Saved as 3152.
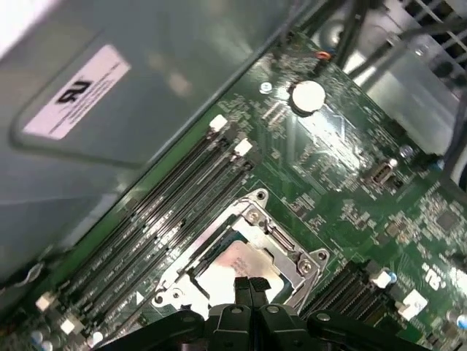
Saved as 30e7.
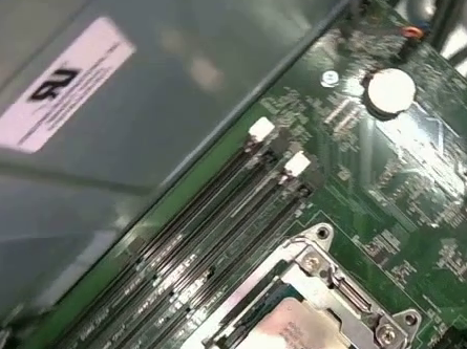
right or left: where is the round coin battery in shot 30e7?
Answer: right
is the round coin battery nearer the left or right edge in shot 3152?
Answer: right
